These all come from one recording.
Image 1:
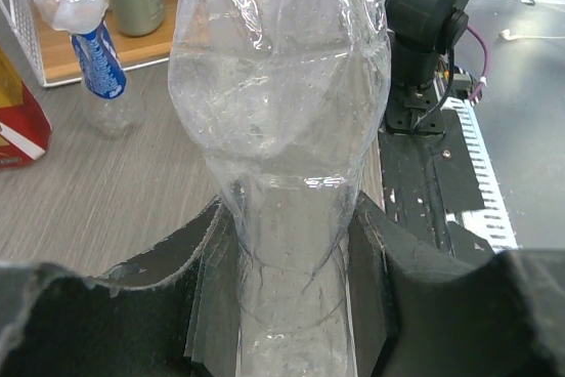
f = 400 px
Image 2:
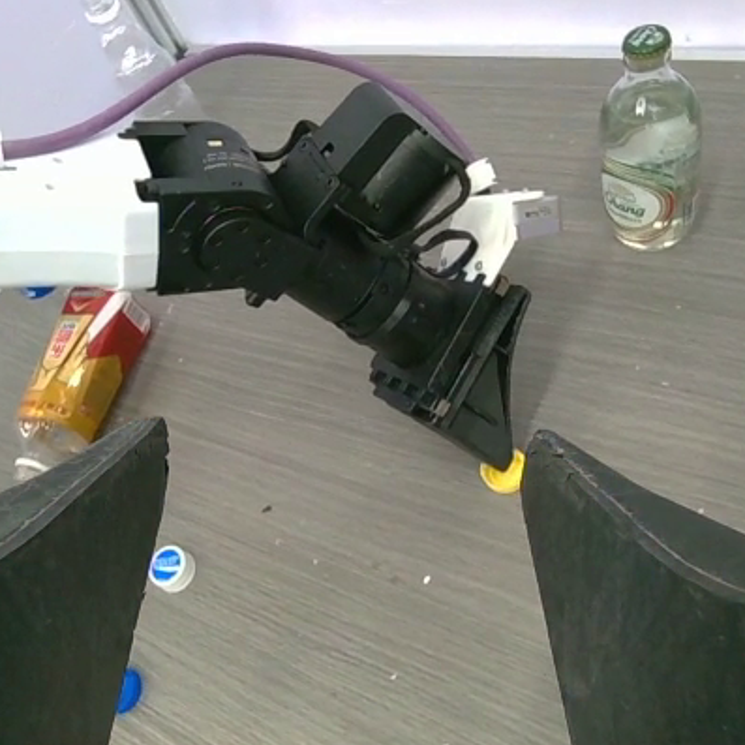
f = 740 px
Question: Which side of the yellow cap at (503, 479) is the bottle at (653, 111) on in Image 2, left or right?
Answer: Right.

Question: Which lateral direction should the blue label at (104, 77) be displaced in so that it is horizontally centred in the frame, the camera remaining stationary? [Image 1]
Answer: Right.

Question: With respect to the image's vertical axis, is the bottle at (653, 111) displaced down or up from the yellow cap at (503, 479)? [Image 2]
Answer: Up.

